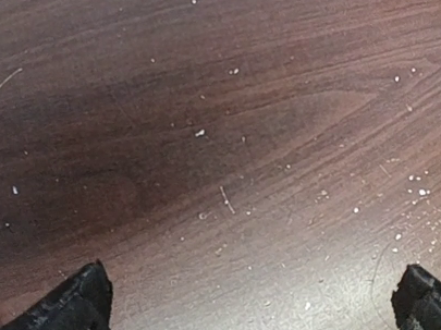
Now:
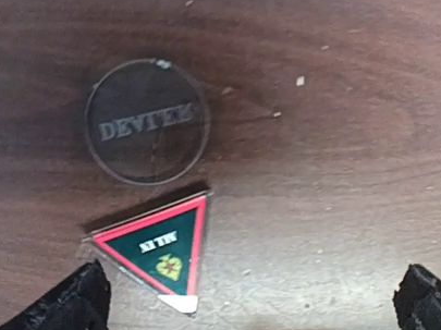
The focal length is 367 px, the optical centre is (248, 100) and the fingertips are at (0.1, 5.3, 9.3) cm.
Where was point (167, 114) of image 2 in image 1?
out of view
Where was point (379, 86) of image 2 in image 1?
[85, 165]
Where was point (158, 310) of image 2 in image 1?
out of view
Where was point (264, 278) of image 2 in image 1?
out of view
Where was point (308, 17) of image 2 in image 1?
[6, 133]
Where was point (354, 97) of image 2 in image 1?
[64, 185]
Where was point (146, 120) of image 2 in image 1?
out of view
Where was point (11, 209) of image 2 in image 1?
out of view
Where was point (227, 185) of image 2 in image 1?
out of view
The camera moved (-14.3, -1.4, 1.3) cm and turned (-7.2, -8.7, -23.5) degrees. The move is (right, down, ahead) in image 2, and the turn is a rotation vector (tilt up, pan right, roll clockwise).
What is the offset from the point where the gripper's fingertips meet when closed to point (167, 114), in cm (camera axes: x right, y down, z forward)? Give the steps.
In image 1: out of view, so can't triangulate
Depth ≈ 17.9 cm
Right of the camera = (x - centre x) * depth / focal length = (167 - 248) * 17.9 / 367 = -4.0 cm
Down from the camera = (y - centre y) * depth / focal length = (114 - 100) * 17.9 / 367 = 0.7 cm
Offset = (right, down, depth) - fingertips = (-4.0, 0.7, 17.9) - (0.1, 5.3, 9.3) = (-4.1, -4.6, 8.6) cm
Between the fingers? no
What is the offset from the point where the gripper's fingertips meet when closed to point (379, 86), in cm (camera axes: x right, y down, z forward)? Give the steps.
In image 1: (85, 165)
Lens distortion: too large to triangulate
Depth ≈ 20.1 cm
Right of the camera ≈ 7.5 cm
Down from the camera ≈ -0.8 cm
Offset = (right, down, depth) - fingertips = (7.5, -0.8, 20.1) - (0.1, 5.3, 9.3) = (7.4, -6.1, 10.8) cm
Between the fingers? no
